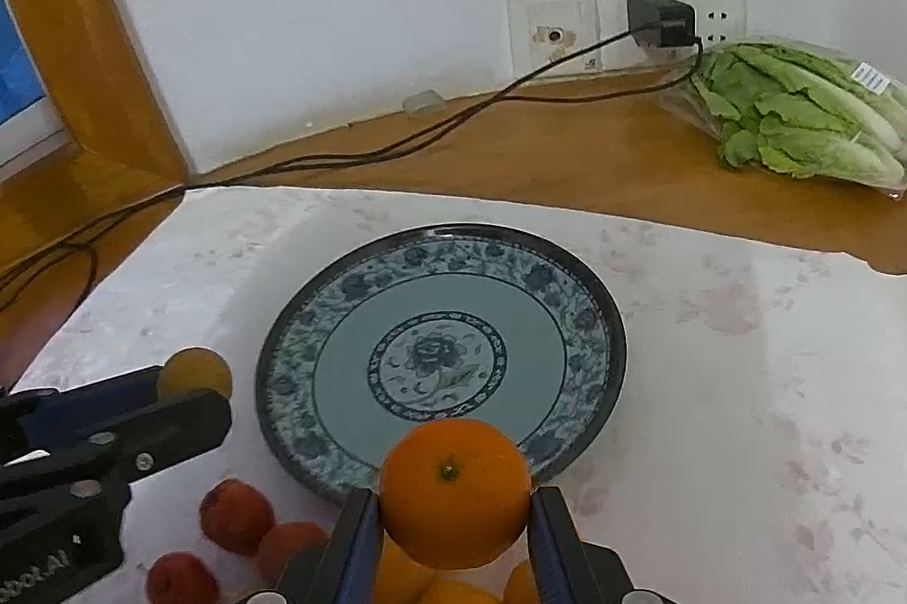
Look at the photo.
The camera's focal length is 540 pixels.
The picture puts the patterned plate at pixel [464, 319] at a depth of 0.27 m.
The width across the bright orange at pixel [454, 486] works out to 0.03 m.
Comparing how far the charger at pixel [663, 24] and the bright orange at pixel [454, 486] are from the camera, the farther is the charger.
